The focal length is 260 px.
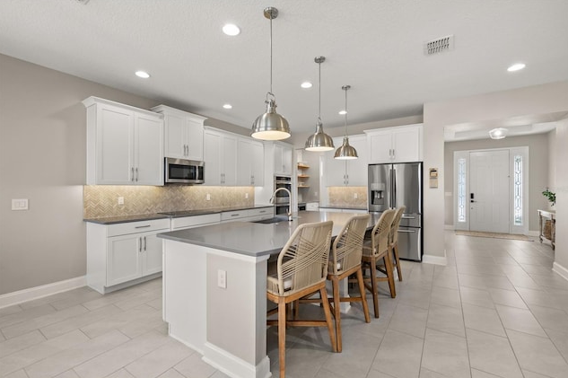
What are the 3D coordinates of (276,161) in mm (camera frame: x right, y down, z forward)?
(-172, -672, 6396)

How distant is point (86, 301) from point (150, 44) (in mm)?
2934

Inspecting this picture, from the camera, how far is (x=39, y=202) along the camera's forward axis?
3165 mm

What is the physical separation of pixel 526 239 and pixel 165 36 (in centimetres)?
844

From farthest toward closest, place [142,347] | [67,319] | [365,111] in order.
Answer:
[365,111]
[67,319]
[142,347]

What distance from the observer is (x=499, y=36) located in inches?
99.6

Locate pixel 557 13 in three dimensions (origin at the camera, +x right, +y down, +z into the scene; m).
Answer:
(2.29, -1.47, 2.21)

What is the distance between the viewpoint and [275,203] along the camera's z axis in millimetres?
6125

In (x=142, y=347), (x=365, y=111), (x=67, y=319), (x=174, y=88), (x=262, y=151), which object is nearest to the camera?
(x=142, y=347)

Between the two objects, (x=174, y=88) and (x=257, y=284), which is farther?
(x=174, y=88)

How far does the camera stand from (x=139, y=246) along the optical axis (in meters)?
3.55

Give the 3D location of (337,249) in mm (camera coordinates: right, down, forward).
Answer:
(462, 515, 2268)

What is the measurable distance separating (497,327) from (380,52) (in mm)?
2930

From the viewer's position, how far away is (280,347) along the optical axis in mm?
1751

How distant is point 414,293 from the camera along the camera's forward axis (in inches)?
129

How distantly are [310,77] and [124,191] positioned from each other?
314cm

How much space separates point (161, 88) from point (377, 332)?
410cm

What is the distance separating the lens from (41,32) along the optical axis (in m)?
2.51

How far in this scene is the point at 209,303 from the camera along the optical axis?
6.44 feet

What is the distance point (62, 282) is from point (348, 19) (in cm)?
440

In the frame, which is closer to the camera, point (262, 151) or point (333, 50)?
point (333, 50)

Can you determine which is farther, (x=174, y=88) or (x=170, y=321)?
(x=174, y=88)

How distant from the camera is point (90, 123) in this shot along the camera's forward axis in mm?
3500
